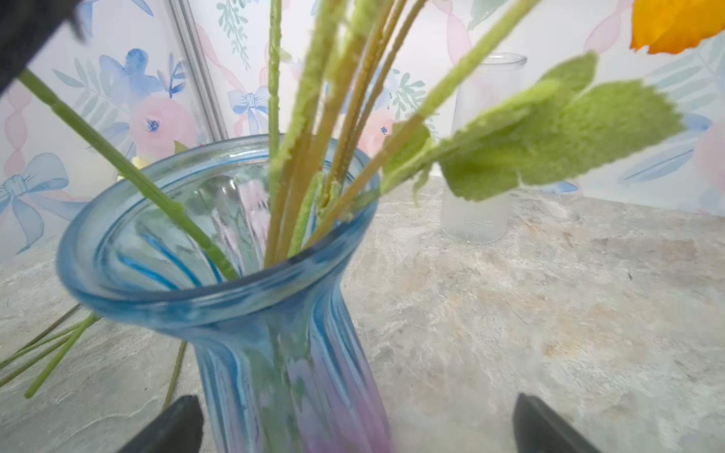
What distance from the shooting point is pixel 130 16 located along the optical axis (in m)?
0.632

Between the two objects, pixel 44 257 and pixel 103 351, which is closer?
pixel 103 351

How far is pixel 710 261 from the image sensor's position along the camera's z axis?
0.377 m

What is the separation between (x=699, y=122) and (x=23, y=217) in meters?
1.003

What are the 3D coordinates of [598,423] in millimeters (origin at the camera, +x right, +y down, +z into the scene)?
(178, 139, 255)

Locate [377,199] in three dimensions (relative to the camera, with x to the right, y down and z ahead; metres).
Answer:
(0.004, -0.008, 0.104)

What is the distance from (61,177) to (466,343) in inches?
28.01

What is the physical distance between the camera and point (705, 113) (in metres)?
0.418

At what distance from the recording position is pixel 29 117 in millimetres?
530

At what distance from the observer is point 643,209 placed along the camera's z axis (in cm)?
46.4

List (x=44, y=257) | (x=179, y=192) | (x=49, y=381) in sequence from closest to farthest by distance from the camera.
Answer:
(x=179, y=192) < (x=49, y=381) < (x=44, y=257)

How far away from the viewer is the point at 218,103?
79.9cm

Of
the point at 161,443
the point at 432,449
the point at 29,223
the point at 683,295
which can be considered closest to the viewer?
the point at 161,443

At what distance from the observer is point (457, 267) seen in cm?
40.3

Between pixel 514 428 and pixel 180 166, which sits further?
pixel 180 166

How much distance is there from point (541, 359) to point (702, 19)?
247 mm

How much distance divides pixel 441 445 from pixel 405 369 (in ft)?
0.210

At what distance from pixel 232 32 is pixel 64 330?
1.915ft

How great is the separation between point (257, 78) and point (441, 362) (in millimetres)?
650

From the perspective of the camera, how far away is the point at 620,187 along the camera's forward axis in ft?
1.636

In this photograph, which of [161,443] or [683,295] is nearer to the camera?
[161,443]

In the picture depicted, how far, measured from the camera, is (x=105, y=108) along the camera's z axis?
24.59 inches

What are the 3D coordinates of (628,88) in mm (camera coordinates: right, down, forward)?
(54, -26, 68)
